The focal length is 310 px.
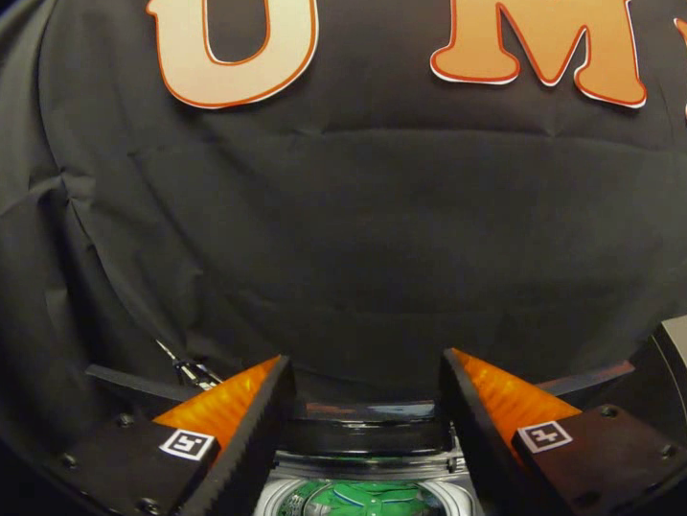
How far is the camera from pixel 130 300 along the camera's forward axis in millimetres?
554

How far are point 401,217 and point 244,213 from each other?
0.251 meters

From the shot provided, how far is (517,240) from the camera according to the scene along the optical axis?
418 millimetres

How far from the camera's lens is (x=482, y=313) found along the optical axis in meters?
0.521

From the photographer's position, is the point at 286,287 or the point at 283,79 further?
the point at 286,287

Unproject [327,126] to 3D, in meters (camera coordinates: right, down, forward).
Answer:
(-0.024, -0.195, 0.366)

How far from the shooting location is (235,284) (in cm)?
58.8

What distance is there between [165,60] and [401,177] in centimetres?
43.8

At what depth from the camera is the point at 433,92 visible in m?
0.311

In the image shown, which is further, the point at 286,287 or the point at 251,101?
the point at 286,287

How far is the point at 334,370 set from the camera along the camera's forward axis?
710 millimetres

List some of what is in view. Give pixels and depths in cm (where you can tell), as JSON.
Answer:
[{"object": "washing machine", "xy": [366, 446]}, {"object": "green garment", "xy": [366, 515]}, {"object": "small metal clip", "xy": [189, 371], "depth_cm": 71.2}]

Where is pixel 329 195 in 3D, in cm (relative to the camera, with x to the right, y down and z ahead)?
(-2.1, -10.2, 43.1)

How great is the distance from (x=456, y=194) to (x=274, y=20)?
373 millimetres

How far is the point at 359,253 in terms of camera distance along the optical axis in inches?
19.11

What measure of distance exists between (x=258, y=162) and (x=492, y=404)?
43.4 cm

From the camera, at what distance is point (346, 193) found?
0.425 m
